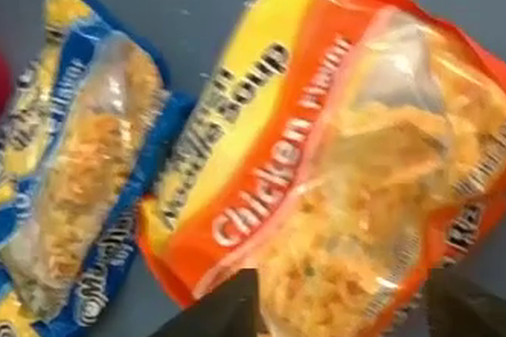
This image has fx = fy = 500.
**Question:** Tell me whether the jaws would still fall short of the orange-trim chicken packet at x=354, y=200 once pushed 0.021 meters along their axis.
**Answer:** yep

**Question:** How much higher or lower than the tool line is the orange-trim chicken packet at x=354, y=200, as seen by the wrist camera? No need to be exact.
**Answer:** up: 0.01 meters

